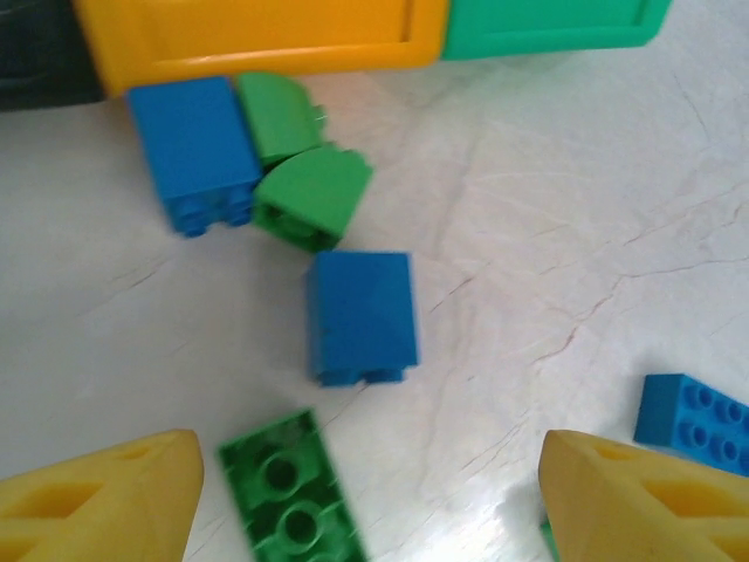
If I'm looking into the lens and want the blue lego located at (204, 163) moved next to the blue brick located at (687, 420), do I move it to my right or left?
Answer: left
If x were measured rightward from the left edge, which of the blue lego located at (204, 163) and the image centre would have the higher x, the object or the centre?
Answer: the centre
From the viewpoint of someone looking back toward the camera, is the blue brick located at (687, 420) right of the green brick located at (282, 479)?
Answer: no
